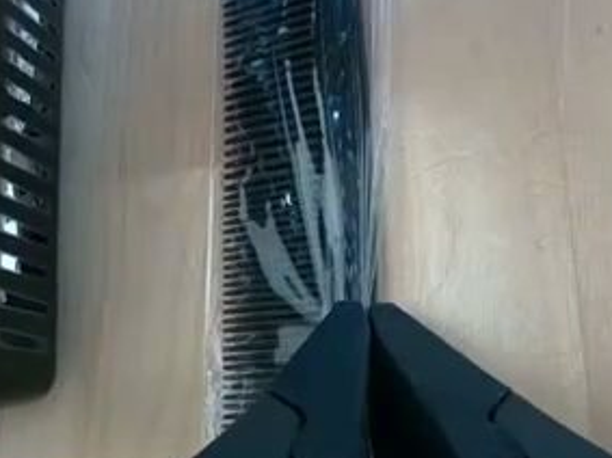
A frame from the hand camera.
how far past the spot at pixel [561, 418] is the spot at pixel [63, 346], depth-wise
Use cm.
Around 3.8 cm
Depth to the spot at pixel [476, 268], please. Use cm.
Around 10.4 cm
For this image, determine the depth of the spot at pixel [303, 115]. Use cm.
Around 11.9 cm
With the spot at pixel [344, 452] as zero, what's the depth of the spot at pixel [565, 74]? Use cm.
Around 4.2 cm
How far away does the spot at pixel [100, 335] sit from the point where this was shot? Use cm.
Around 13.0 cm
